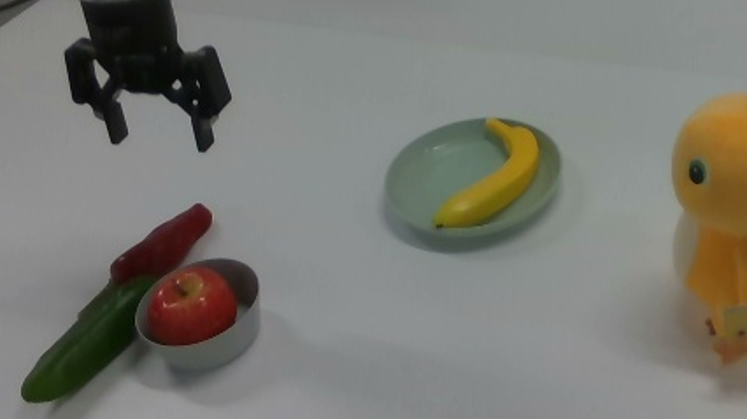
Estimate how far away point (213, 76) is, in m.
0.98
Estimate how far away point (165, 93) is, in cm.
97.8
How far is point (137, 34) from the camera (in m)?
0.94
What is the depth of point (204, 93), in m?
0.97
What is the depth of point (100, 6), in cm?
93.1
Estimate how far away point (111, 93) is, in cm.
99.5
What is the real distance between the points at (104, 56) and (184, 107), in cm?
8.7
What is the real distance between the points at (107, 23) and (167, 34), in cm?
5.3
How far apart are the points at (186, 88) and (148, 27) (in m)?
0.08
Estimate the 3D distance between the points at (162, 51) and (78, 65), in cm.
9.3
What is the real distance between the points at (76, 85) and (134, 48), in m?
0.11
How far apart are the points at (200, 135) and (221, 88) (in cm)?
5.2
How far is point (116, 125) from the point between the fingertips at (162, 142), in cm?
4.7
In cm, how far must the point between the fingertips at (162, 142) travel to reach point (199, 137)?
5.3
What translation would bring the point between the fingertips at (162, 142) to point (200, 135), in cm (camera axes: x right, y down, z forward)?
4.5, -0.8, -2.8
